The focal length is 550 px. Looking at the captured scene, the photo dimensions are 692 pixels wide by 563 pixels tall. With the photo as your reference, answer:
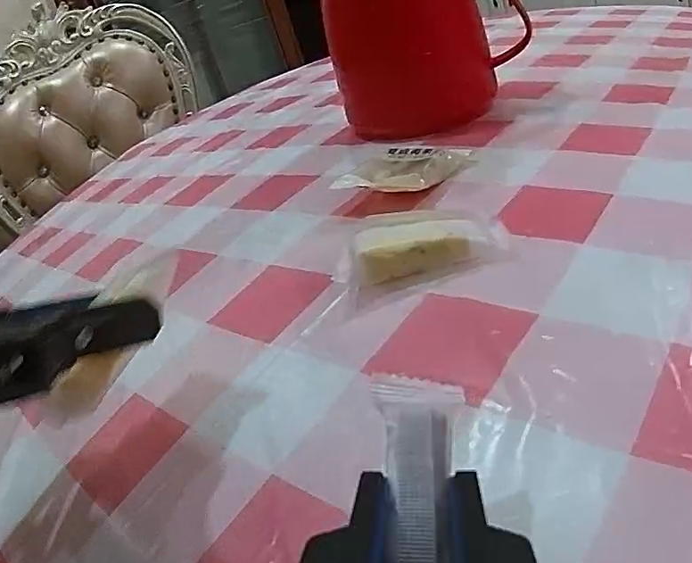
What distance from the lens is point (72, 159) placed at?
1005 millimetres

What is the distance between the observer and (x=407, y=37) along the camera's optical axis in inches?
15.56

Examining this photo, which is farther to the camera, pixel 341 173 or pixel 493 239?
pixel 341 173

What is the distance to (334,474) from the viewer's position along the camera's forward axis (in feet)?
0.594

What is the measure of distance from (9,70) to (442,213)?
1.093 m

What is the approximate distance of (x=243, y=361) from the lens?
255mm

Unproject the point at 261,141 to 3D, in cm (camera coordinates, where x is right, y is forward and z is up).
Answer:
(-9.2, 57.3, 15.1)

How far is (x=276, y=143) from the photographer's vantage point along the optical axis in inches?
21.47

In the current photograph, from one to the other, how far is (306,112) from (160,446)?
475 mm

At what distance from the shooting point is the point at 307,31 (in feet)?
6.606

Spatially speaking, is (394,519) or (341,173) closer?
(394,519)

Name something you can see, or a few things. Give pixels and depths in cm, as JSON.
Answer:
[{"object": "red flask", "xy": [413, 7], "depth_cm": 38.5}]

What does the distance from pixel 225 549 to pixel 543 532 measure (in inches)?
4.16

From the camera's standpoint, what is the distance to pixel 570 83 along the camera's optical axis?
0.463 m

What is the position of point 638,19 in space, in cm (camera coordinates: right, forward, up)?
(41.7, 67.0, 41.1)

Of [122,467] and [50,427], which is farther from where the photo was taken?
[50,427]

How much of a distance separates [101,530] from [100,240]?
359mm

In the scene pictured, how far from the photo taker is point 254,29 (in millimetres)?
1894
